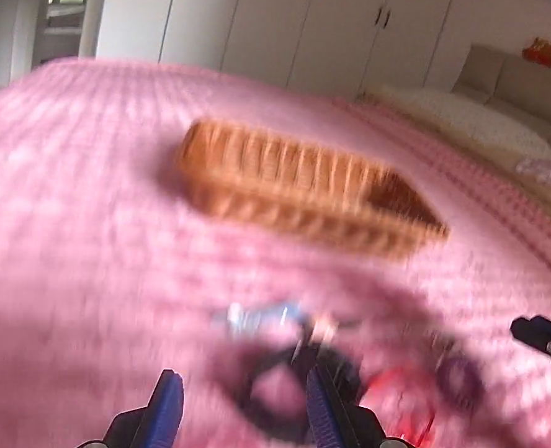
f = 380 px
Input: Which has the lower depth value, the point at (449,385) or the point at (94,342)?
Output: point at (94,342)
Input: Check which of the point at (481,85) and the point at (449,195) is farther from the camera.
Output: point at (481,85)
Input: Camera-to-point at (214,48) range, in centimeters?
Output: 201.6
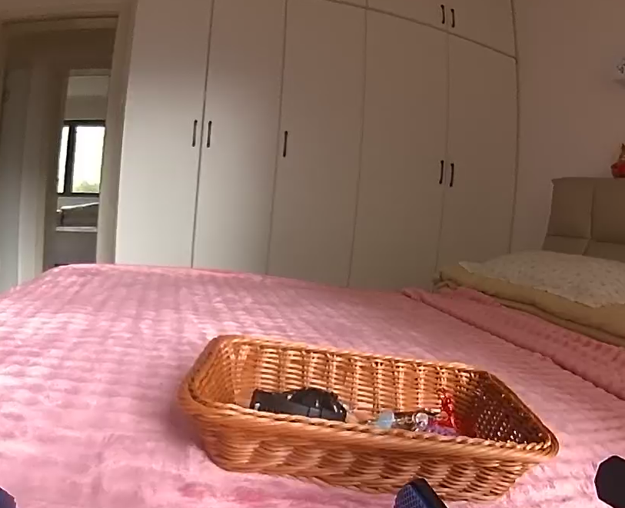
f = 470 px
Input: Check which of the point at (208,154) and the point at (437,286) is farther from the camera.
Output: point at (208,154)
Input: Camera-to-point at (250,312) range, in centimeters?
Output: 90.4
